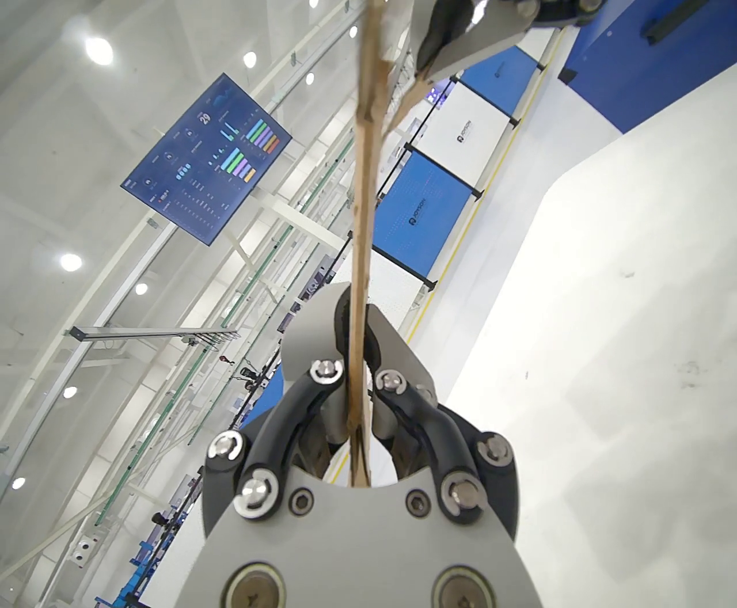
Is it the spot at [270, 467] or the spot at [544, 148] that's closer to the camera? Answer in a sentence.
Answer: The spot at [270, 467] is the nearer one.
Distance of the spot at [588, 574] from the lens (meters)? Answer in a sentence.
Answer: It's about 0.18 metres away.
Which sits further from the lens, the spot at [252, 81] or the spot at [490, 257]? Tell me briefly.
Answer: Probably the spot at [252, 81].
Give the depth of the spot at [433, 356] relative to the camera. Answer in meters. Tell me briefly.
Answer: Depth: 2.25 metres.
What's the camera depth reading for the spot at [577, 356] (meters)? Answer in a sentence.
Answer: It's about 0.30 metres away.
